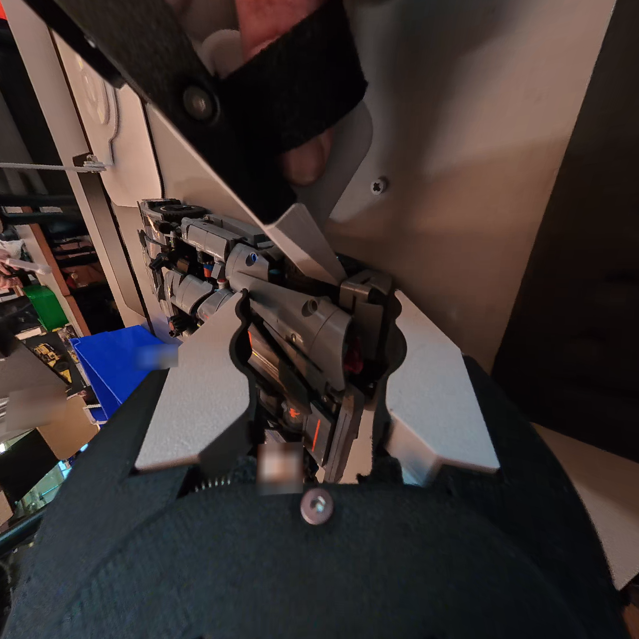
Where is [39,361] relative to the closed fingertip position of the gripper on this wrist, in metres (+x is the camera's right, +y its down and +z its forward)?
(-0.289, 0.059, 0.124)

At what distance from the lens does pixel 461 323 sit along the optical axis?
0.470ft

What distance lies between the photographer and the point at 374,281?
13.6 cm

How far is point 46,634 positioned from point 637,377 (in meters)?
0.163

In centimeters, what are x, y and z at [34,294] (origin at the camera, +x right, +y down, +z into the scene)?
(-160.7, -14.2, 151.3)

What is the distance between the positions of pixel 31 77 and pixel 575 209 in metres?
0.690

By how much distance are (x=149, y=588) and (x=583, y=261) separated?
14.2 cm

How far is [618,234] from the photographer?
8.5cm

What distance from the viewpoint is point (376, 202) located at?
148 mm

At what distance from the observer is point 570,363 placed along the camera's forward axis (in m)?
0.105

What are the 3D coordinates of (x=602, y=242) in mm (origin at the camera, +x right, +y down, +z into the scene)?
(93, -25, 88)

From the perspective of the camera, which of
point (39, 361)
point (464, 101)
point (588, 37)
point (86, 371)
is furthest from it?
point (86, 371)

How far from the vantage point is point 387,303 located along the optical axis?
0.128m

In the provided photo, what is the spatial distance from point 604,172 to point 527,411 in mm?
97

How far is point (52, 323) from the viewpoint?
1.520 metres

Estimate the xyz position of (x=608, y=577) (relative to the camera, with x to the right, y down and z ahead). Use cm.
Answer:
(4.8, 4.3, 4.4)

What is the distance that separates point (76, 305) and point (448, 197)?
5.855 ft

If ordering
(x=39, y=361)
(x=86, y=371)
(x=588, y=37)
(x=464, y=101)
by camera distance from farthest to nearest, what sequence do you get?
(x=86, y=371) → (x=39, y=361) → (x=464, y=101) → (x=588, y=37)

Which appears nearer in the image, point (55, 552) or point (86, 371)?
point (55, 552)

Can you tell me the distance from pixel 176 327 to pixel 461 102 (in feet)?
0.663

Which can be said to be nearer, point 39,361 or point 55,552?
point 55,552

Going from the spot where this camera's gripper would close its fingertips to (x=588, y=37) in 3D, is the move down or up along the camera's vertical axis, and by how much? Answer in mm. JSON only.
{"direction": "up", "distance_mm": 75}

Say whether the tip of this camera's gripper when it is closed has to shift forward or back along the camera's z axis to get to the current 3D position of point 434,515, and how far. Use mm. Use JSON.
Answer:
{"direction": "back", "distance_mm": 104}

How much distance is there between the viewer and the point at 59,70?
33.5 centimetres

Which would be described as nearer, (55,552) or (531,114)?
(55,552)

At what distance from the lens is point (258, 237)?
181mm

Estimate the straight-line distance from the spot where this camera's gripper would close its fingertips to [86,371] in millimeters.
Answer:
541
